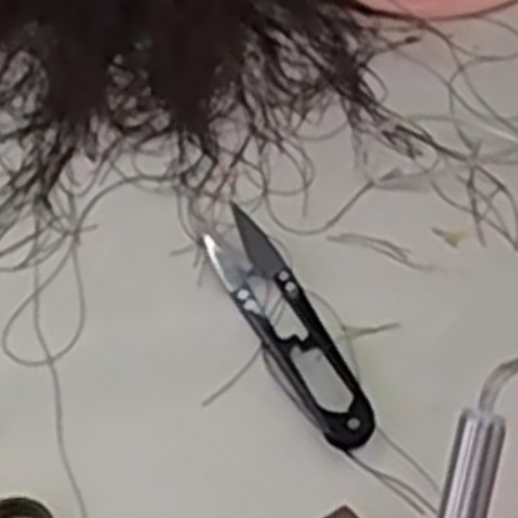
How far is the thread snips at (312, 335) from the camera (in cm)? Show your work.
Edges: (231, 210), (370, 440)
Physical size ≈ 9.2 cm
Size in the image = √((370 - 231)² + (440 - 210)²) = 269 px
Focal length ≈ 1160 px
Distance from the camera = focal length × physical size / size in the image = 1160 × 9.2 / 269 = 39.7 cm
